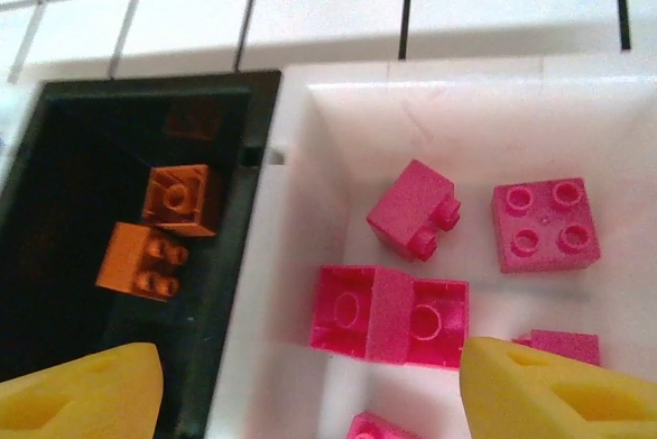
1. Would you say the small orange-brown plastic brick at (142, 258) sits to the left of the claw?
Yes
2. Would moving the gripper to the right take it toward the black container at (33, 313)?
No
